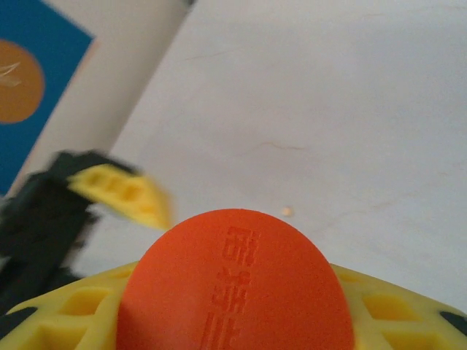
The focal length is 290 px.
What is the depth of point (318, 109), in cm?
39.2
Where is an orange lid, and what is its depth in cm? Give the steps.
Location: (232, 280)
Opposite edges: (129, 279), (336, 279)
Apparent size = 336 - 129 = 207 px
True size ~ 4.6 cm
Distance from the camera = focal length * true size / apparent size = 290 * 4.6 / 207 = 6.4 cm
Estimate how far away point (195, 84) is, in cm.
57.9
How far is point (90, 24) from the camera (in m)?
0.634
